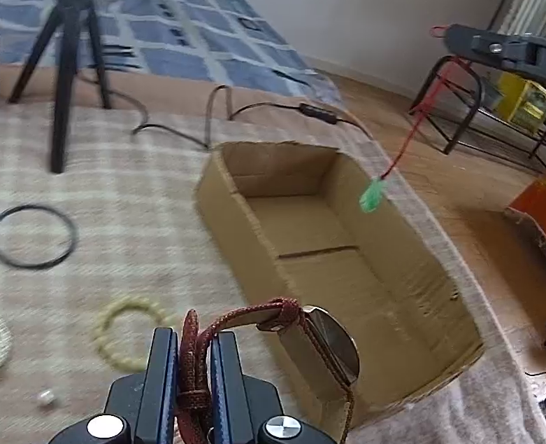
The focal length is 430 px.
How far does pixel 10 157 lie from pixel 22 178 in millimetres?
34

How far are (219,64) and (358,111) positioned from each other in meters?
1.15

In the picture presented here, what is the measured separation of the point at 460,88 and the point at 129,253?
6.552 feet

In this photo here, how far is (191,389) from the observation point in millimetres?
114

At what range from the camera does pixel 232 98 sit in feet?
1.95

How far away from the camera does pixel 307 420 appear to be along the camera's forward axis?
0.27 meters

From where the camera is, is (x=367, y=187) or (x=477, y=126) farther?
(x=477, y=126)

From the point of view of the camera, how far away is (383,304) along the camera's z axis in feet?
1.31

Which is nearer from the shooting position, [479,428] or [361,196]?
[479,428]

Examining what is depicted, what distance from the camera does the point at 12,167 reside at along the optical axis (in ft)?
1.11

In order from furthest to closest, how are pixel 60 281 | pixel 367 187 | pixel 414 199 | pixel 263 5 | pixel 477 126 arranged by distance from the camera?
pixel 477 126
pixel 263 5
pixel 414 199
pixel 367 187
pixel 60 281

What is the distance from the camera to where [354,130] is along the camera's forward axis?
69.4cm

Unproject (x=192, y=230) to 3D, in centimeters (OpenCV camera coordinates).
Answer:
(-7.0, 0.7, 37.4)

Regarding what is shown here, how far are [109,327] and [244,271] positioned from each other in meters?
0.11

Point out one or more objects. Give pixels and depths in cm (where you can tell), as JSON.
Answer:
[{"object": "yellowish bead bracelet", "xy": [128, 335]}, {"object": "black ring", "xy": [31, 238]}, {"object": "cardboard box", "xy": [414, 275], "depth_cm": 40.2}, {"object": "green pendant", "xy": [372, 196]}, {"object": "wristwatch", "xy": [319, 352], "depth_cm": 14.4}]

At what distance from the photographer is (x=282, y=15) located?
1.69 m

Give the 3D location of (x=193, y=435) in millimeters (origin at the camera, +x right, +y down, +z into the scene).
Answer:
(-21, 62, 114)

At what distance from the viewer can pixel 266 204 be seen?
0.43 meters
